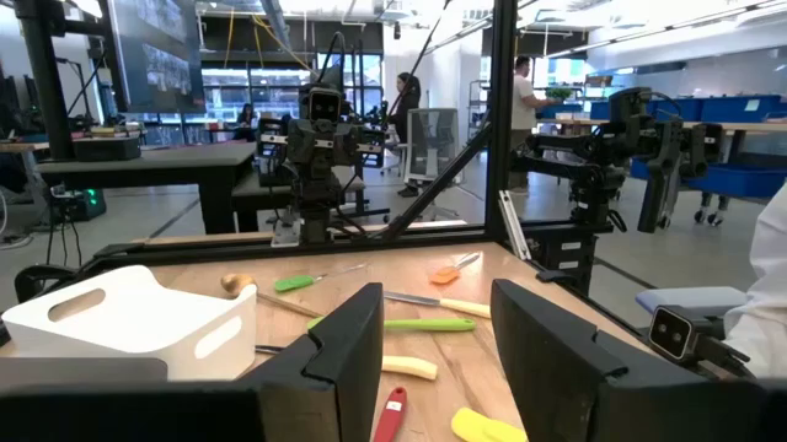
> Cutting away the image from the top down, is the pale-handled knife at 476,308 gone before the red spoon at 391,416?
yes
> If the camera fired its flash, would the pale-handled knife at 476,308 catch more of that light than the red spoon at 391,416?
no
> If the lens is focused on the pale-handled knife at 476,308, should I tell the photographer to turn the focus farther or nearer to sharpen the red spoon at 391,416?
nearer
> If objects in the photo were listed from top to bottom, which of the red spoon at 391,416 or the pale-handled knife at 476,308 would come later?
the red spoon
